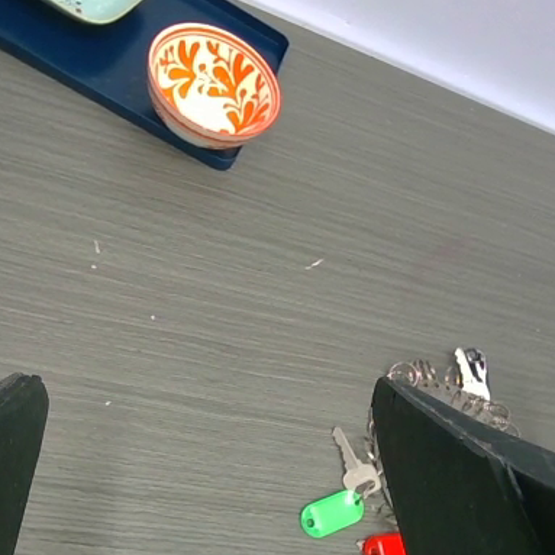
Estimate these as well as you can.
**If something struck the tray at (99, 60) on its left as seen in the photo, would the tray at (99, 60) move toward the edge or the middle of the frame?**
The middle.

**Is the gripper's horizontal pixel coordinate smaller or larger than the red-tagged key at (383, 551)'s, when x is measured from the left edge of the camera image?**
Smaller.

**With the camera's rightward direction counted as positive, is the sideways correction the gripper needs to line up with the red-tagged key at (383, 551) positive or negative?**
Positive.

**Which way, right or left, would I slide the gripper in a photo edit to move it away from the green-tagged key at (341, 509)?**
Left.

